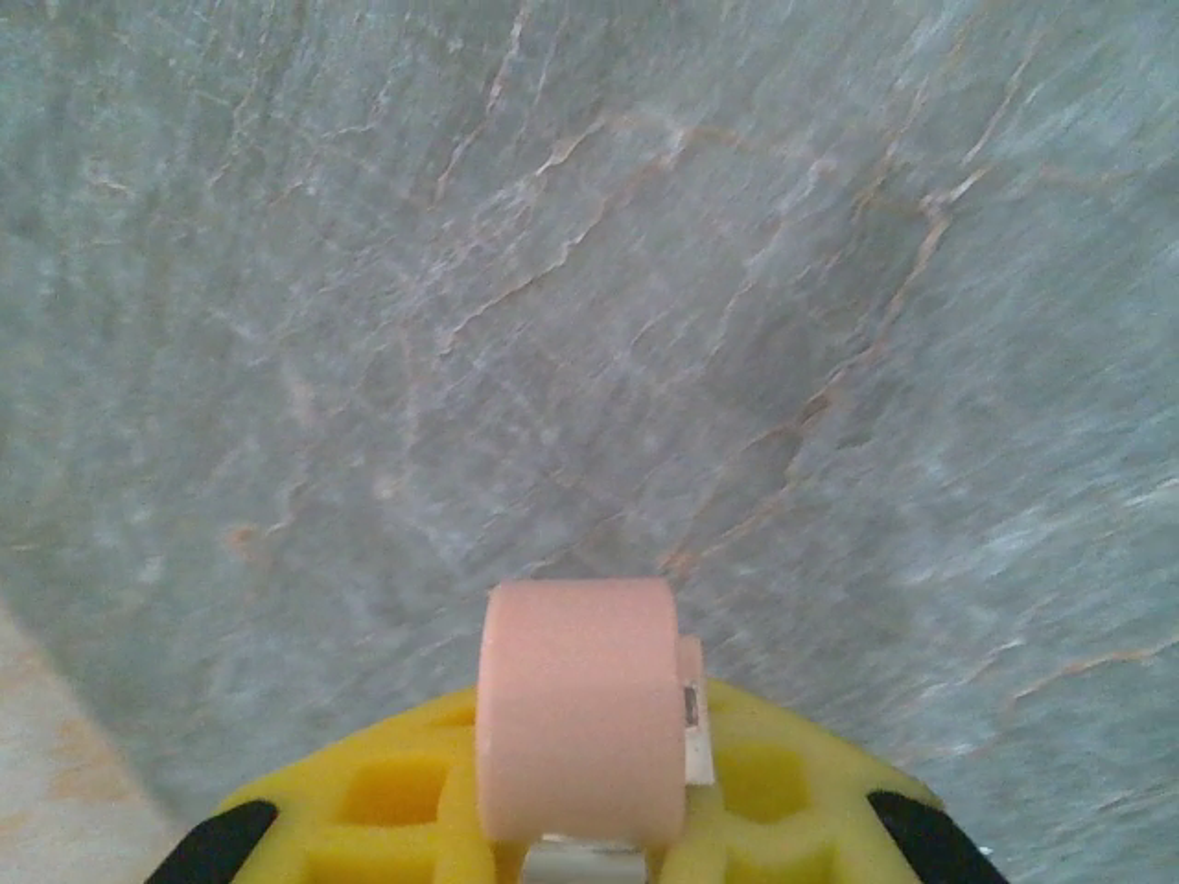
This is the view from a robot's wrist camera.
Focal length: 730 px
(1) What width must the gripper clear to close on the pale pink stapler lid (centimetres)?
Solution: Roughly 1.7 cm.
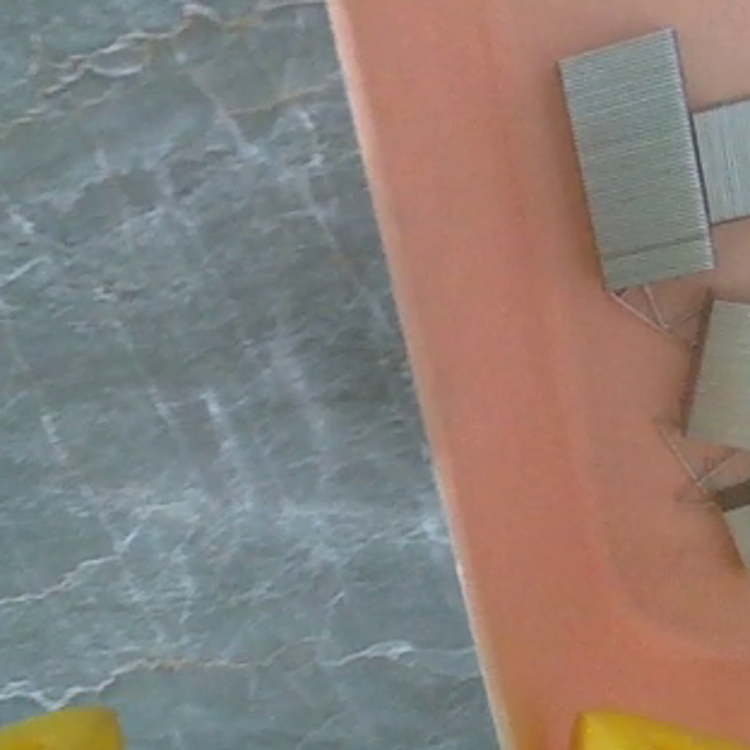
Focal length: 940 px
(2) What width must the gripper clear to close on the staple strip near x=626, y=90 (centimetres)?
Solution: Roughly 1.2 cm.
